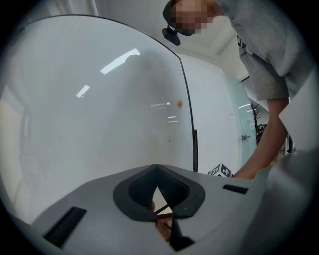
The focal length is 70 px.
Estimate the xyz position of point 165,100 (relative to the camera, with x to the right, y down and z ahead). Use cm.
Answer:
(2.9, -12.2, 31.8)

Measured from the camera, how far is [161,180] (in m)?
0.093

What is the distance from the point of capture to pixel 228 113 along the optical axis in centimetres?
95.0

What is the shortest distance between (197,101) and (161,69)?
0.732 metres

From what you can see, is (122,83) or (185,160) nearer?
(122,83)

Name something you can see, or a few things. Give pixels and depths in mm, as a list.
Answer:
- board (99, 124): 160 mm

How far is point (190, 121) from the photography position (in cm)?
45.5

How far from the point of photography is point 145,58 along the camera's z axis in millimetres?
263

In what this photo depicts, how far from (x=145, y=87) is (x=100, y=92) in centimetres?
15.4

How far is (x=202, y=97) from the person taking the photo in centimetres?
88.6

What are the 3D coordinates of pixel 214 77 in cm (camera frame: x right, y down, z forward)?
(98.6, -90.6, 99.5)

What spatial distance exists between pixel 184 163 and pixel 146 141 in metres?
0.269

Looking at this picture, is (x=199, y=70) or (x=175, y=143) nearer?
(x=175, y=143)

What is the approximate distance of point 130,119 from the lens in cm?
21.4

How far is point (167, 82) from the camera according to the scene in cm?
34.2

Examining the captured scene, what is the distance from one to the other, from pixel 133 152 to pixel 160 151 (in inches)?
4.10

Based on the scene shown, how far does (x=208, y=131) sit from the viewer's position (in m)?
0.848

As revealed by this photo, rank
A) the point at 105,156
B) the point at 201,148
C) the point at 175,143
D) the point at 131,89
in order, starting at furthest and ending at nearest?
the point at 201,148, the point at 175,143, the point at 131,89, the point at 105,156
